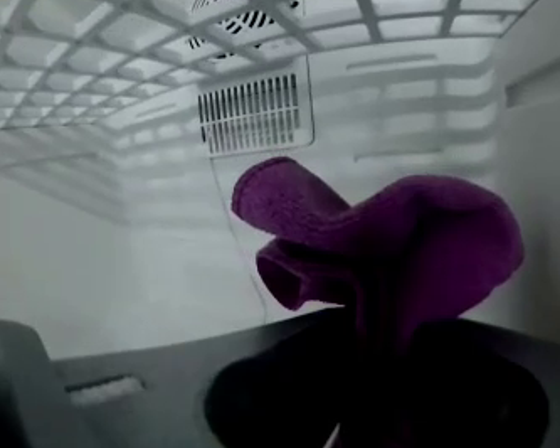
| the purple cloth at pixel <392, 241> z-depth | 0.081 m |
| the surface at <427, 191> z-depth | 0.074 m |
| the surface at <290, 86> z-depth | 0.160 m |
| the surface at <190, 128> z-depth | 0.209 m |
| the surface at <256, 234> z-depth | 0.205 m |
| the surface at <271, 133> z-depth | 0.176 m |
